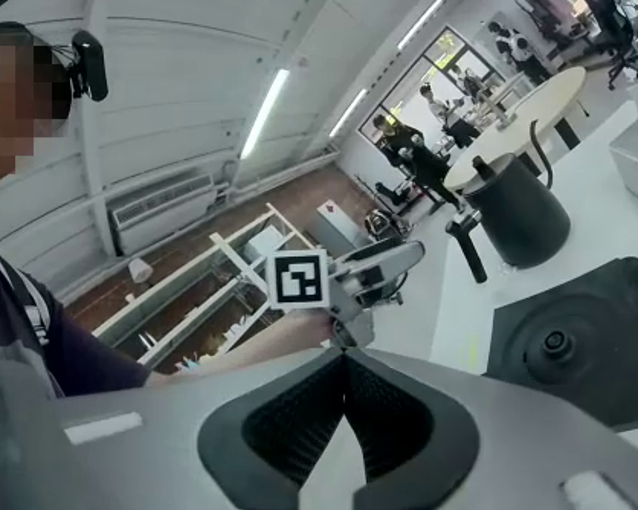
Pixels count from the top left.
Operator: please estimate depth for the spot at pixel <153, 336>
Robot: 221.6 centimeters
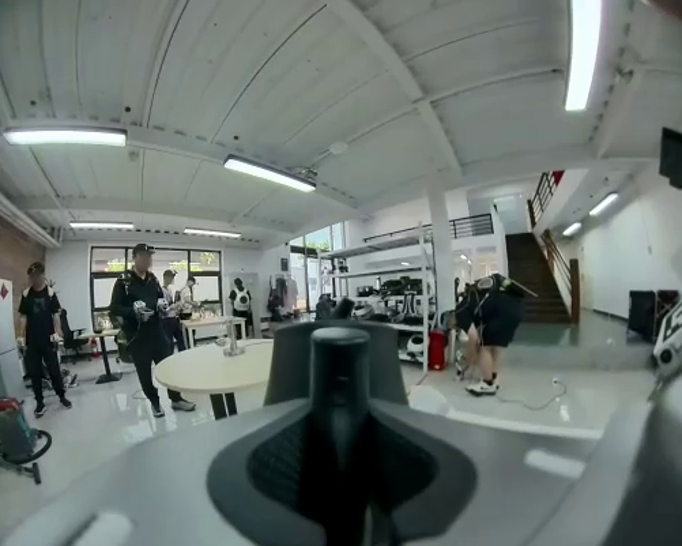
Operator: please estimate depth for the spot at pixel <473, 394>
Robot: 175.6 centimeters
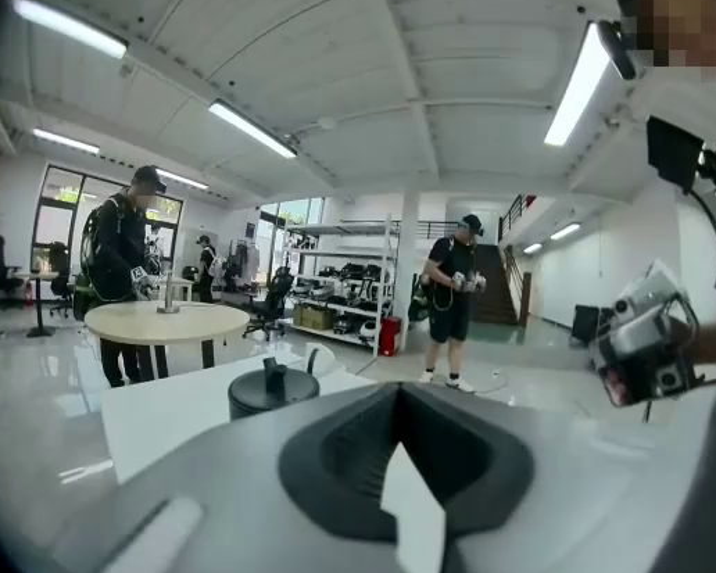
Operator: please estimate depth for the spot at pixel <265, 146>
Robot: 274.1 centimeters
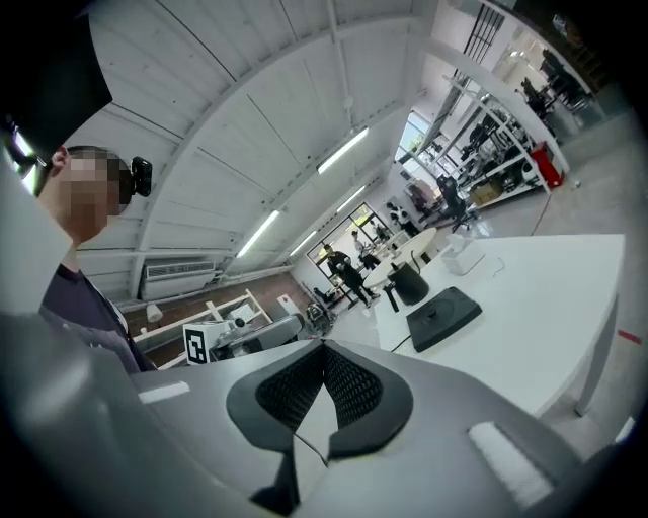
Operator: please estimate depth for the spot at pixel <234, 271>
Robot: 381.8 centimeters
